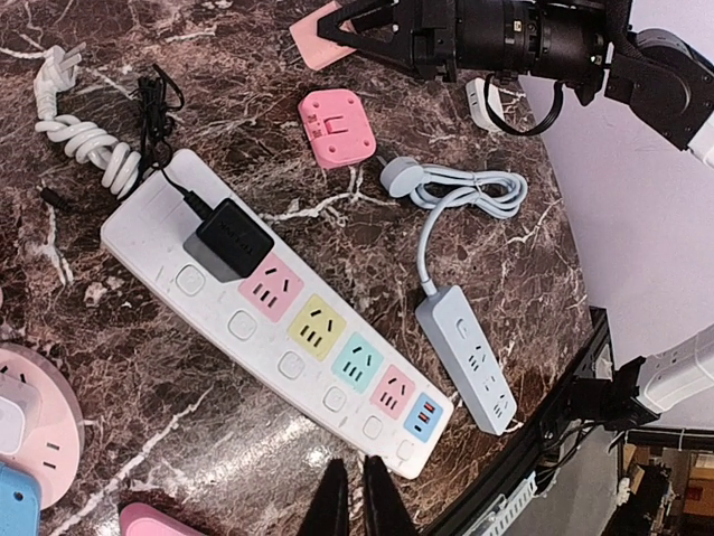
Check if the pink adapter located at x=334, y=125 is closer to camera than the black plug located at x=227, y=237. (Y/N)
N

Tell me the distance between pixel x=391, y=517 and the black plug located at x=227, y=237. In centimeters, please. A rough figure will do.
15 cm

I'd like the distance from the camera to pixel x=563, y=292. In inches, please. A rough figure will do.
20 in

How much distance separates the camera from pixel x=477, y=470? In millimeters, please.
376 mm

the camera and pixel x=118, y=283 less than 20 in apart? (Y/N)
Y

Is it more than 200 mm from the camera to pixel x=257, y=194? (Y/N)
Y

